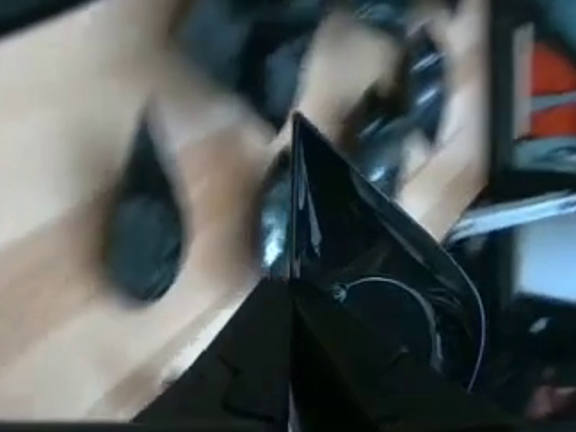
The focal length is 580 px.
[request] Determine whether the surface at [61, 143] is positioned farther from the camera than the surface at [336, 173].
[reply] yes
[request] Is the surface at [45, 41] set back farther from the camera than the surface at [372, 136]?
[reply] no
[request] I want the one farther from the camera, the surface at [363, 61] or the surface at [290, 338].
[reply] the surface at [363, 61]
